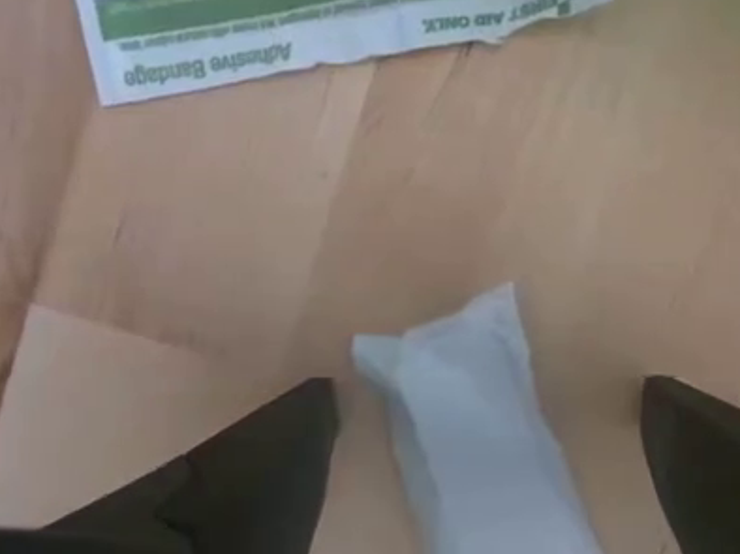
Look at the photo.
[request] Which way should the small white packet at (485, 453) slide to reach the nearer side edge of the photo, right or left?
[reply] Right
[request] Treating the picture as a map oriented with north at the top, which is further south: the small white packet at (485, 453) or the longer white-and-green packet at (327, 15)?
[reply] The small white packet
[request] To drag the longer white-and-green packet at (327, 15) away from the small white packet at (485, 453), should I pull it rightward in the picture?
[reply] No
